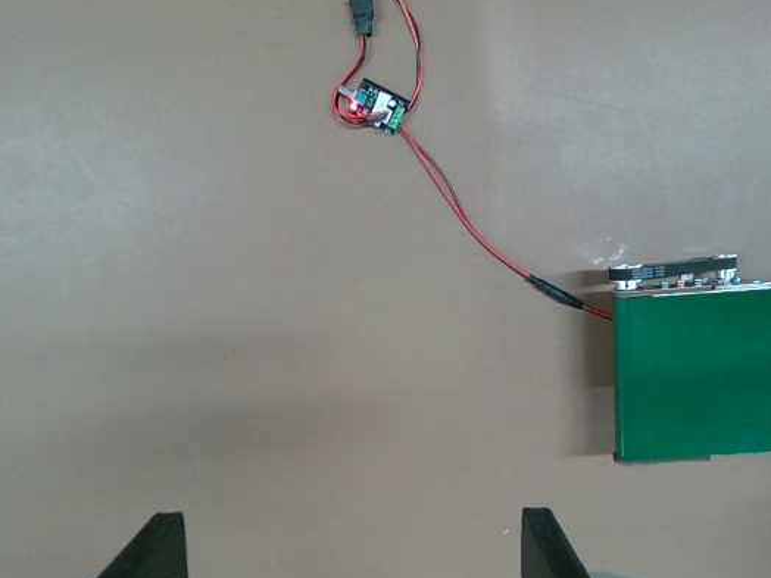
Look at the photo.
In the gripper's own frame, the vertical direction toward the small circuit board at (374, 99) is up.
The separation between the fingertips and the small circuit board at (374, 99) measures 44.5 centimeters.
